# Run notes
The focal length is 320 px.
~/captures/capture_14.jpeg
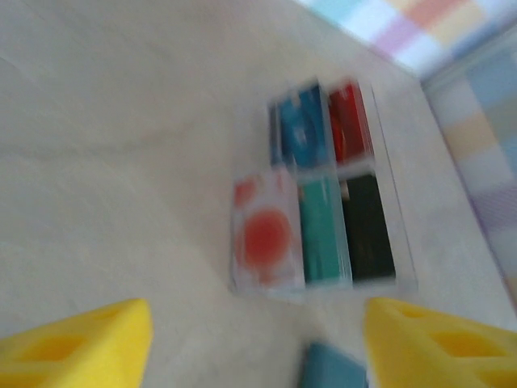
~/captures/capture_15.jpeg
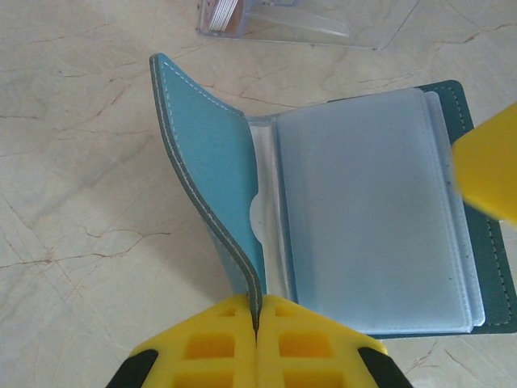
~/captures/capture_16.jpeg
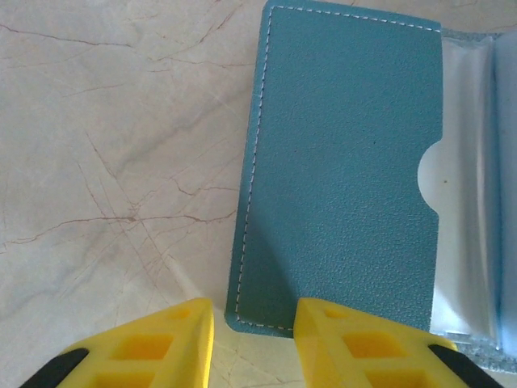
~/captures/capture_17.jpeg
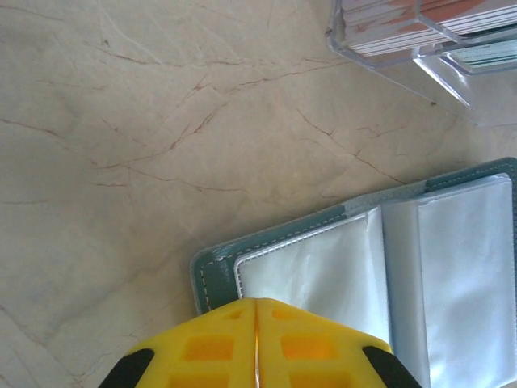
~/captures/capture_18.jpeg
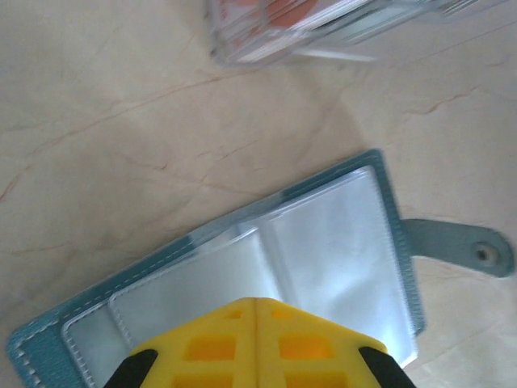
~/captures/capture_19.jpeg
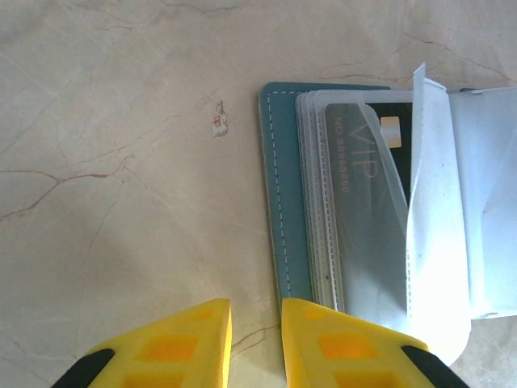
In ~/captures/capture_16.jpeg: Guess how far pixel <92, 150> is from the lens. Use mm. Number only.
114

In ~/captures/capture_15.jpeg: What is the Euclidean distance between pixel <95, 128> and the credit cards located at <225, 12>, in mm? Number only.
83

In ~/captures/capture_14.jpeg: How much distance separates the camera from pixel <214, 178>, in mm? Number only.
284

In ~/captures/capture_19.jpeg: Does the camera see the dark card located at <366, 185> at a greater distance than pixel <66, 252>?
Yes.

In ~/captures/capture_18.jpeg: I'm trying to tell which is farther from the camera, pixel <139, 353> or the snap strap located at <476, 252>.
snap strap located at <476, 252>

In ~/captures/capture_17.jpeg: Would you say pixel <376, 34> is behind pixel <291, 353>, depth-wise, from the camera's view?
Yes.

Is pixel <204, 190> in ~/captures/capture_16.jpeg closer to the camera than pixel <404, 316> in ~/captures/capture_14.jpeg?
No.

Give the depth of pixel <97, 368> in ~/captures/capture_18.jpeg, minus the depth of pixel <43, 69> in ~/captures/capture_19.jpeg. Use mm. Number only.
25

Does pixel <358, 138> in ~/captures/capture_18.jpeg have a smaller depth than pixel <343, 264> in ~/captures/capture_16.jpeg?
No.

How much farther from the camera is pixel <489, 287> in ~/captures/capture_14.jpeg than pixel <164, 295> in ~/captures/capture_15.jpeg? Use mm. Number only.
412

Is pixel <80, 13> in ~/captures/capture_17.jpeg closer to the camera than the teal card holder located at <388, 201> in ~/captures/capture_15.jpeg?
Yes.

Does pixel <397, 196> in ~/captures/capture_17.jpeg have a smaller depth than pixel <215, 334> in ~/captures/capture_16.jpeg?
No.

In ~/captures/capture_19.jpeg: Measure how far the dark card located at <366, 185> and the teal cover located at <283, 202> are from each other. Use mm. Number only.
28

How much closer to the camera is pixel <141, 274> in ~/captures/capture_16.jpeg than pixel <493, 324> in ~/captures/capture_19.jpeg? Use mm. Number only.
54

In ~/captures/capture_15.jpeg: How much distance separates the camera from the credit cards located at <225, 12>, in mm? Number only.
150

